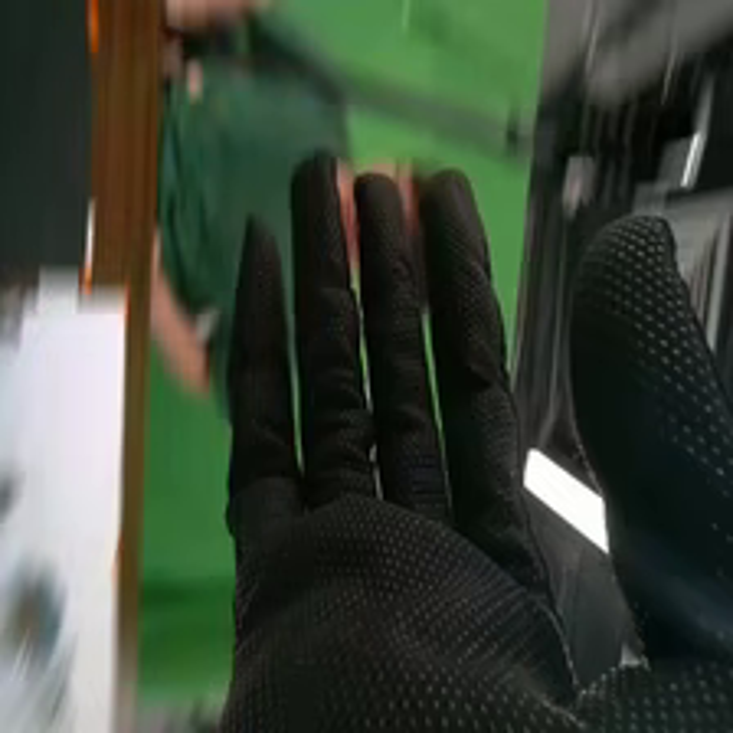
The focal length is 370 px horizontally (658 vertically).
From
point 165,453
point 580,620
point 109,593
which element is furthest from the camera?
point 580,620

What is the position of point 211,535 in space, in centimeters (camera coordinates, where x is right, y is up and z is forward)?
(-50.8, -30.8, 117.8)

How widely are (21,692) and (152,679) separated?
1.078 metres

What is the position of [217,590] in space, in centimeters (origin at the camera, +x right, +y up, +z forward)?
(-49.0, -41.0, 118.2)

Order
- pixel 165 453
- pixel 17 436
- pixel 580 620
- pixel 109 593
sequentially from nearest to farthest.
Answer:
1. pixel 17 436
2. pixel 109 593
3. pixel 165 453
4. pixel 580 620

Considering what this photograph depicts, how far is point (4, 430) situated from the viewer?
0.728 ft

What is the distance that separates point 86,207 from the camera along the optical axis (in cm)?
29.7

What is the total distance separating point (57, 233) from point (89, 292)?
1.76 inches

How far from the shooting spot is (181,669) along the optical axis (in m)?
1.156

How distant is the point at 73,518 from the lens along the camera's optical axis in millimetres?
294

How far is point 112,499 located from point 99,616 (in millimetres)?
61

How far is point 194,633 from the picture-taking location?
116.5 cm

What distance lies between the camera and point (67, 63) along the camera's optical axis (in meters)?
0.269

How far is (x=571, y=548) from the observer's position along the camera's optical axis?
71.08 inches

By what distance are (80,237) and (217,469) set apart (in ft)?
3.147

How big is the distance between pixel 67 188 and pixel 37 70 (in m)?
0.047

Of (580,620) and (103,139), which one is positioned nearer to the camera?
(103,139)

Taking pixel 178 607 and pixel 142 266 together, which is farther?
pixel 178 607

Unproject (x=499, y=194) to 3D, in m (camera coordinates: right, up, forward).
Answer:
(0.468, 0.345, 1.337)

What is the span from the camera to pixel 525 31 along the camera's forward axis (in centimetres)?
140.2

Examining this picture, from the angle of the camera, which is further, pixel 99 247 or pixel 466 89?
pixel 466 89

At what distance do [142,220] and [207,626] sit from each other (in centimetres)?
100.1

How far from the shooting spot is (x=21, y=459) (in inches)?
9.27
